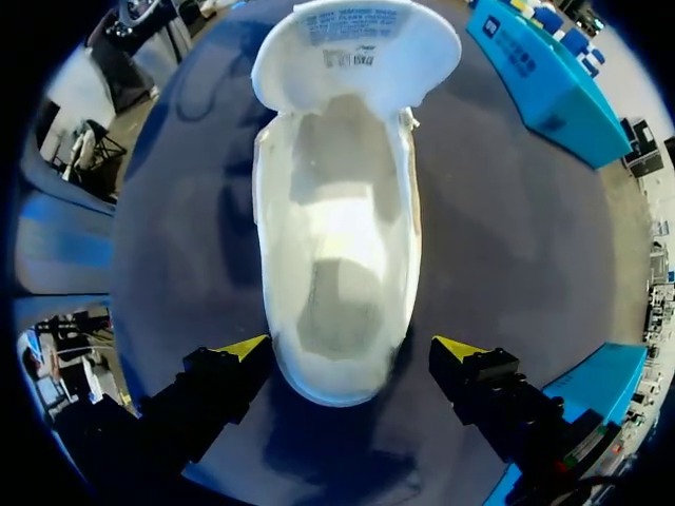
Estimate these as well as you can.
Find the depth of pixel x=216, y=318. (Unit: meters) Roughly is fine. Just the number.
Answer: 0.18
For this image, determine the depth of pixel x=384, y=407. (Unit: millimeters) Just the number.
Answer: 186
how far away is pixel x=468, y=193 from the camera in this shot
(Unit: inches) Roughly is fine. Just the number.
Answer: 8
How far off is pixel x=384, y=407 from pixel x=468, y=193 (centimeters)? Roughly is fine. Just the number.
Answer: 24
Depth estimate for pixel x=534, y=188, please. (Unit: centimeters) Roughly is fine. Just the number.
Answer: 22
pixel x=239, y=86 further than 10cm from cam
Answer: Yes
